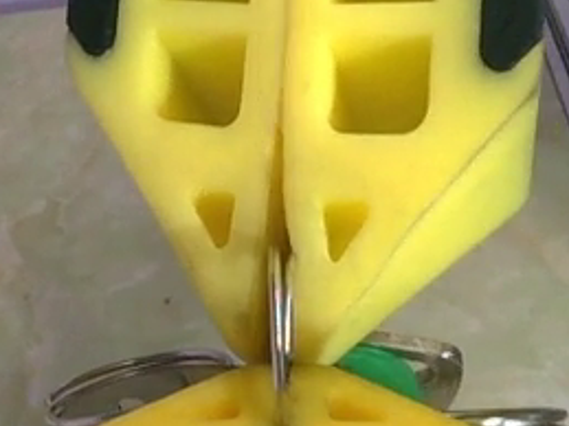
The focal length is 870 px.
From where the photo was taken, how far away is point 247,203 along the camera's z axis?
0.09 m

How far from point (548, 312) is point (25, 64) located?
0.42 meters

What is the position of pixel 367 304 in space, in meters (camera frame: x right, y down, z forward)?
(0.009, 0.009, 0.091)

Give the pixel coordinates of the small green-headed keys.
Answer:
(396, 372)

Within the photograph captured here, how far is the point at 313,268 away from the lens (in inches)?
3.50

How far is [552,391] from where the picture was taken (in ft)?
1.08

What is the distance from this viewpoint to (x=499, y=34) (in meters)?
0.08

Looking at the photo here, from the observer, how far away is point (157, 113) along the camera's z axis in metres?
0.09

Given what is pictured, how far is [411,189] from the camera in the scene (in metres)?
0.09

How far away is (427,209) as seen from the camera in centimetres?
8.7

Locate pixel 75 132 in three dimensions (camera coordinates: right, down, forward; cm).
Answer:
(-12.8, -4.9, 52.8)

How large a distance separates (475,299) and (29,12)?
1.562 feet

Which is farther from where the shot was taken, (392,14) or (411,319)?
(411,319)

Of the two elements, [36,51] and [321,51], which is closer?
[321,51]

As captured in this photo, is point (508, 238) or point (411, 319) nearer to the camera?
point (411, 319)

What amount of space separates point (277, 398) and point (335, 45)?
1.39 inches

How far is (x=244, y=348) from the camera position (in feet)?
0.30

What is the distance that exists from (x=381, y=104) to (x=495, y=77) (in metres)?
0.02
